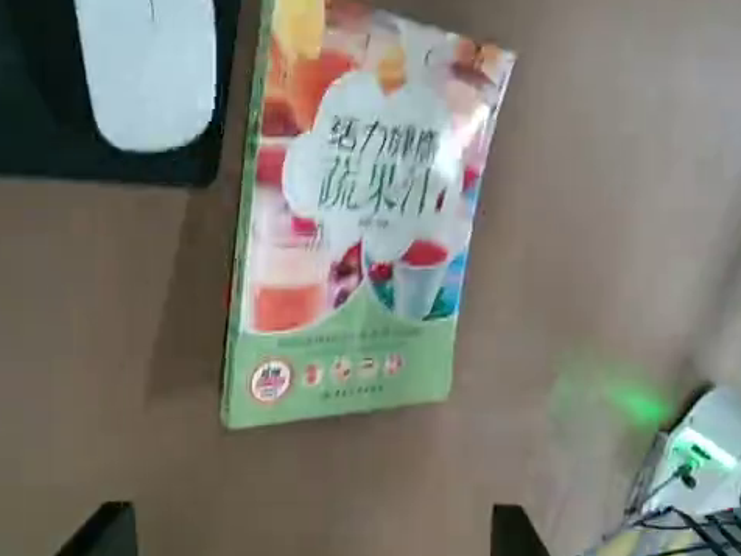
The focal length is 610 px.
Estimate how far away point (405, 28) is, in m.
0.339
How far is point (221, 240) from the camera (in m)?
0.341
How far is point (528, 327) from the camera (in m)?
0.553
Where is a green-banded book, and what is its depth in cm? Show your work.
Pixel: (355, 215)
Endpoints: (342, 413), (390, 13)
Size in the image = √((390 - 342)² + (413 - 13)²) = 403 px
Actual size ≈ 24.3 cm
Distance from the camera = focal length × actual size / size in the image = 610 × 24.3 / 403 = 36.8 cm
